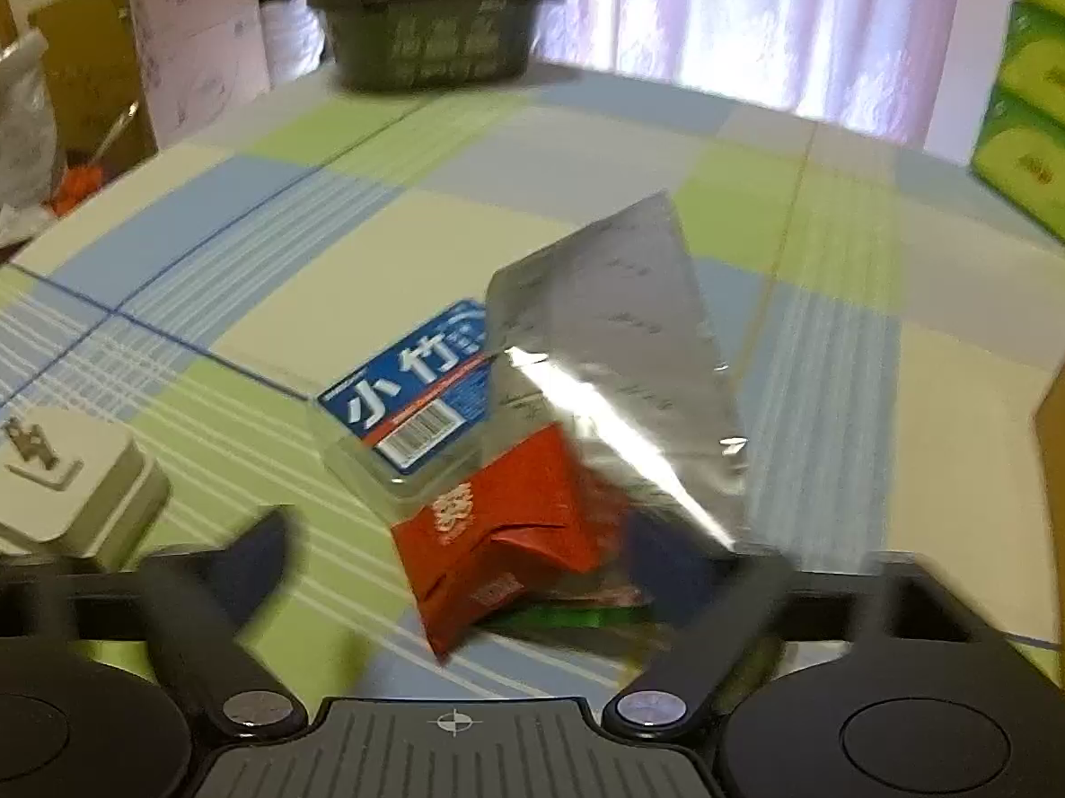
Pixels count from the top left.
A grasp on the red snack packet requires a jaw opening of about 36 millimetres.
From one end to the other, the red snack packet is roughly 58 millimetres.
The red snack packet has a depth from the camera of 173 millimetres.
